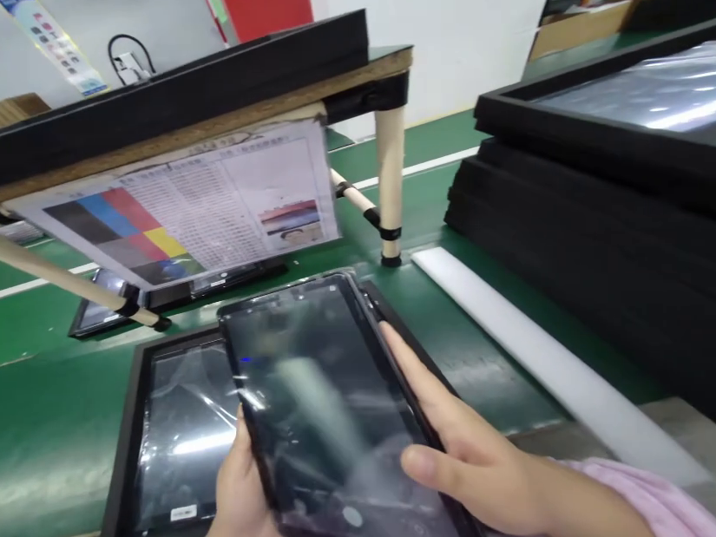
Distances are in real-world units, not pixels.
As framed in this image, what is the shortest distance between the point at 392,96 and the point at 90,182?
29.4 cm

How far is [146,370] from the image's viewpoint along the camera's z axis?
40.2cm

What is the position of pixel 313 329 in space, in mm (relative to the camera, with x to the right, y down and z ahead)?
(-39, 67, 233)

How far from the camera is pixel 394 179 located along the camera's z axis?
339mm

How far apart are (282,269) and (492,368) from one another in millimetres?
378

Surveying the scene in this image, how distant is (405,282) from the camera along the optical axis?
53.6 cm

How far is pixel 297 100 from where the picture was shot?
203 millimetres

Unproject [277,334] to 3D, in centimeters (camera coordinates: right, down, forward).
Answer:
(-7.3, 7.9, 24.3)

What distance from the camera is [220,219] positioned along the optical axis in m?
0.283

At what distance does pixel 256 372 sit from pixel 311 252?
38.0cm

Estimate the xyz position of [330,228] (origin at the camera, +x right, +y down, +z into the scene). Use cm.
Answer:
(-3.8, -7.3, 37.2)

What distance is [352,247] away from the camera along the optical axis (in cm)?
61.7

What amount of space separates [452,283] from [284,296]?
0.318 m

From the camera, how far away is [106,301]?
35.2 cm

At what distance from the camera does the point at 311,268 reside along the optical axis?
585 mm

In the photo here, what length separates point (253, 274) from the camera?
526mm
